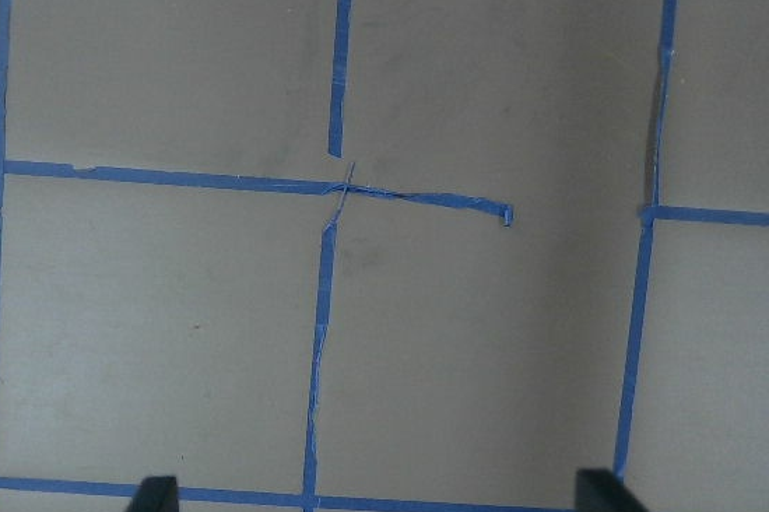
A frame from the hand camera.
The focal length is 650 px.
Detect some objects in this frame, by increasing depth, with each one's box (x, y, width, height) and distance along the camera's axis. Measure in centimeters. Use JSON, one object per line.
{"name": "blue tape", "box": [642, 206, 127, 21], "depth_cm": 48.4}
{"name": "blue tape", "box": [614, 221, 39, 259], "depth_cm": 48.7}
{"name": "blue tape", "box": [179, 488, 127, 20], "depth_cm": 49.5}

